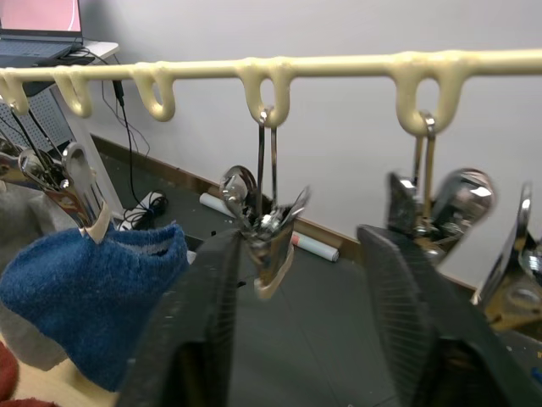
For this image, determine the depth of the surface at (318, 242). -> 113.4 centimeters
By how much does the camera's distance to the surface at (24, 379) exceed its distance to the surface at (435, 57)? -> 19.2 centimeters
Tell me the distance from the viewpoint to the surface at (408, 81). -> 9.6 centimeters
